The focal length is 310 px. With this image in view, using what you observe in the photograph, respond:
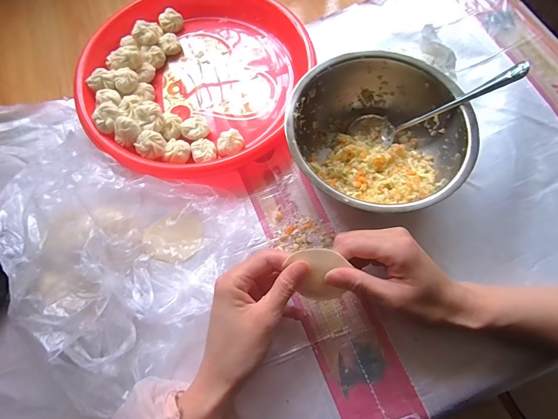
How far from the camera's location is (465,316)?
10.19 inches

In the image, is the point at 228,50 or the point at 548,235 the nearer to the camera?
the point at 548,235

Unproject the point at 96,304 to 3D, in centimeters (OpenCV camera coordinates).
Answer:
(-15.6, 8.1, 26.5)

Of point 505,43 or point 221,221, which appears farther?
point 505,43

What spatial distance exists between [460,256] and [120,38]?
0.520 m

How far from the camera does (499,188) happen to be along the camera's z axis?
1.153 ft

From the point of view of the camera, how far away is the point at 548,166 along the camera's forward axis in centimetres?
36.6

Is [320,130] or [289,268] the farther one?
[320,130]

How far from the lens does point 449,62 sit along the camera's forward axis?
38.2 cm

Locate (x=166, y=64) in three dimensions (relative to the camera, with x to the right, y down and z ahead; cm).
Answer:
(-15.9, -20.4, 43.6)

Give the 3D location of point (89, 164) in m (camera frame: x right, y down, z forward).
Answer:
(-0.197, -0.047, 0.322)

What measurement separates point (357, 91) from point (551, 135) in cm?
24.4

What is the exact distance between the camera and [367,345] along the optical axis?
0.304m

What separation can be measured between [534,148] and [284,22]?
358 millimetres

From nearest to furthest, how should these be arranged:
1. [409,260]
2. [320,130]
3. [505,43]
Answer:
[409,260], [320,130], [505,43]

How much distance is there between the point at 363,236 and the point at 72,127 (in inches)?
15.59

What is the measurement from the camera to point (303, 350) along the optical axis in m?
0.305

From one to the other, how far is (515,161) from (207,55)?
0.422 m

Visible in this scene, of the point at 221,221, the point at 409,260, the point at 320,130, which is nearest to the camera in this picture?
the point at 409,260

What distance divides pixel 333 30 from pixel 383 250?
36.2cm

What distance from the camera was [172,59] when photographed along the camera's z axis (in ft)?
1.450

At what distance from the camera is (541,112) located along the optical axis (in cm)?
39.0

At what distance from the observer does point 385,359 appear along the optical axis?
299 mm
